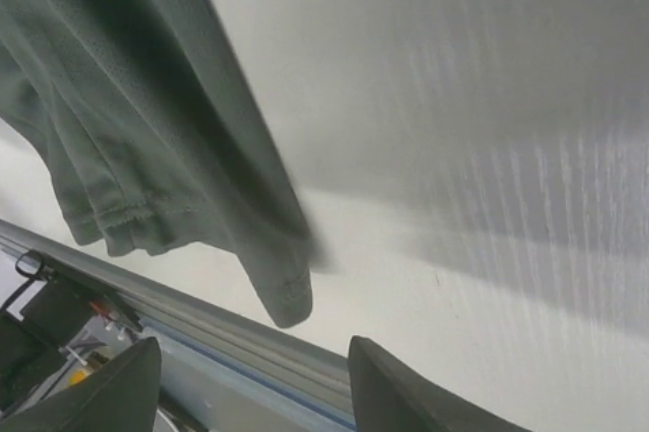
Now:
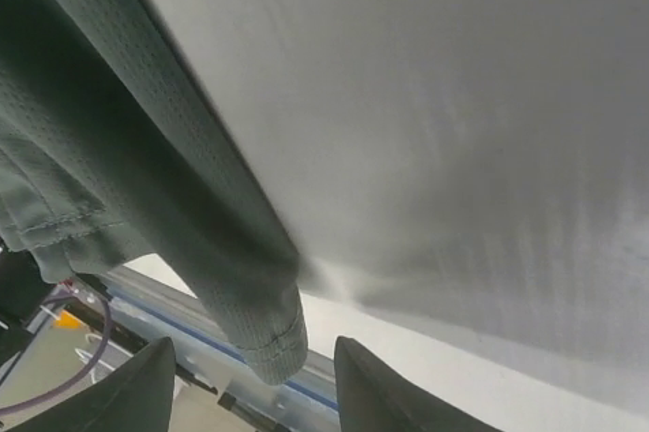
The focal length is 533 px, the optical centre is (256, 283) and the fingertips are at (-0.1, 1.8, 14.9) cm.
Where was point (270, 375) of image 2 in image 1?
[282, 315]
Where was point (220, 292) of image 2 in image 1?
[248, 243]
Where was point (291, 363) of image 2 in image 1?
[298, 309]
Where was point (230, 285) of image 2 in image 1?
[257, 237]
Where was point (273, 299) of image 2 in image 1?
[287, 252]
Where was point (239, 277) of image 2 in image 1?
[264, 231]
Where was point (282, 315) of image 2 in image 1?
[293, 267]
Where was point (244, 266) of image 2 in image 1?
[268, 223]
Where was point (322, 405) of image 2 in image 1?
[335, 424]
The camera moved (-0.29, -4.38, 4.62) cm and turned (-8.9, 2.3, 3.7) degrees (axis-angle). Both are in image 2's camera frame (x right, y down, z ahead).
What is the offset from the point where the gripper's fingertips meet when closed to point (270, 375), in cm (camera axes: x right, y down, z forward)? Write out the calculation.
In image 1: (282, 315)
Lens distortion: small
With the camera's turn undone = (282, 315) rotated by (8.9, -2.3, -3.7) degrees = (260, 231)
Parallax in y = 231 - 375 = -144 px
Pixels from centre = 231 - 283 = -52 px
Depth = (focal length * move down - pixels from centre * move ahead) / parallax = (533 * (-4.38) - (-52) * 4.62) / (-144) = (-2334.54 - (-240.24)) / (-144) = -2094.3 / (-144) = 14.5 cm
Right of the camera = (x - centre x) * depth / focal length = (270 - 256) * 14.5 / 533 = 0.4 cm
Down from the camera = (y - centre y) * depth / focal length = (375 - 283) * 14.5 / 533 = 2.5 cm
Offset = (right, down, depth) - fingertips = (0.4, 2.5, 14.5) - (-0.1, 1.8, 14.9) = (0.5, 0.7, -0.4) cm
Would the fingertips close on that exact spot? yes
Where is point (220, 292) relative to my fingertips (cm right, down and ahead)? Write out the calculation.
In image 1: (248, 243)
Lens distortion: small
With the camera's turn undone = (248, 243) rotated by (8.9, -2.3, -3.7) degrees = (221, 159)
Parallax in y = 159 - 292 = -133 px
Pixels from centre = 159 - 283 = -124 px
Depth = (focal length * move down - pixels from centre * move ahead) / parallax = (533 * (-4.38) - (-124) * 4.62) / (-133) = (-2334.54 - (-572.88)) / (-133) = -1761.66 / (-133) = 13.2 cm
Right of the camera = (x - centre x) * depth / focal length = (220 - 256) * 13.2 / 533 = -0.9 cm
Down from the camera = (y - centre y) * depth / focal length = (292 - 283) * 13.2 / 533 = 0.2 cm
Offset = (right, down, depth) - fingertips = (-0.9, 0.2, 13.2) - (-0.1, 1.8, 14.9) = (-0.8, -1.6, -1.7) cm
Would the fingertips close on that exact spot? no
